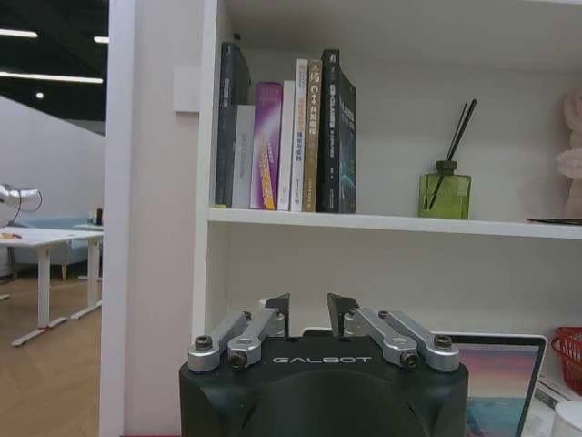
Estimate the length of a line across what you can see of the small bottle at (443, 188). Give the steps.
Real span ~ 9.9 cm
Opposite edges: (419, 187), (469, 191)
Span in pixels = sqrt((469 - 419)**2 + (191 - 187)**2) = 50 px
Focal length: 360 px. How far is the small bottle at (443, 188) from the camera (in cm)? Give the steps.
Distance from the camera = focal length * real span / span in pixels = 360 * 9.9 / 50 = 71.3 cm
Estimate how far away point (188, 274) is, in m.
0.758
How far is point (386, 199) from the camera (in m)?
0.755
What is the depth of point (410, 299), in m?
0.774
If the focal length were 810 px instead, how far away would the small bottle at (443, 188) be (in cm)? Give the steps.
Distance from the camera = focal length * real span / span in pixels = 810 * 9.9 / 50 = 160.4 cm
